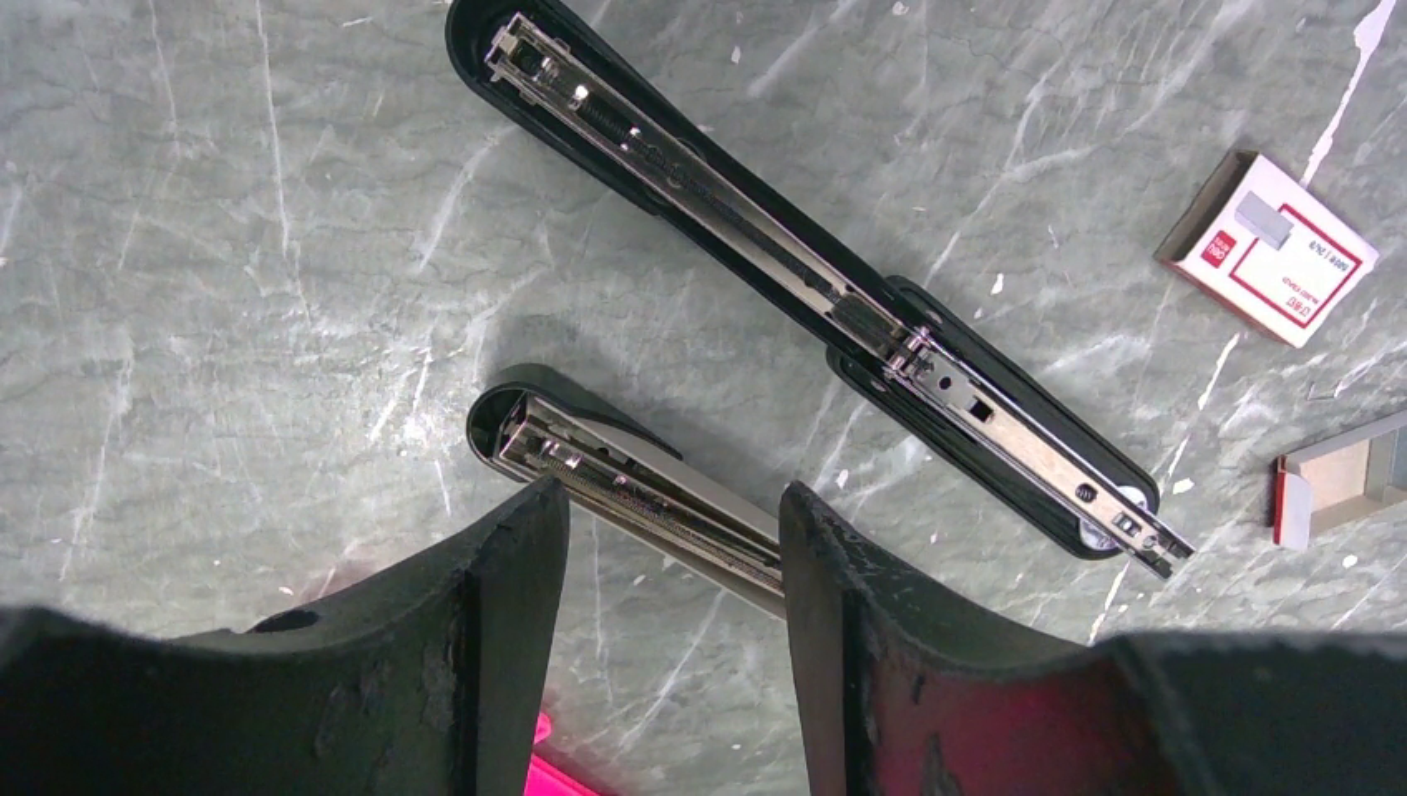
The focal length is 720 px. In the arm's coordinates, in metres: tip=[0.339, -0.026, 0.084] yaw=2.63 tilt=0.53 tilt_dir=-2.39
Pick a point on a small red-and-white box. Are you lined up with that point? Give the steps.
Small red-and-white box: pixel (1258, 244)
Spot straight below the gripper: (637, 363)
Gap right in the picture ≈ 0.201 m
Gap up in the picture ≈ 0.036 m
Picture right, in the arm's axes = (cos(yaw), sin(yaw)) = (cos(2.63), sin(2.63)) = (-0.872, 0.490)
Picture up, in the arm's axes = (-sin(yaw), cos(yaw)) = (-0.490, -0.872)
Move = gap right · picture right + gap up · picture up = 0.201 · (-0.872, 0.490) + 0.036 · (-0.490, -0.872) = (-0.193, 0.067) m
Goal = tip + move = (0.339, -0.026) + (-0.193, 0.067) = (0.146, 0.041) m
Length of the move = √((-0.193)² + 0.067²) = 0.204 m
Lined up (within 0.02 m)? 0.204 ≥ 0.02, so no
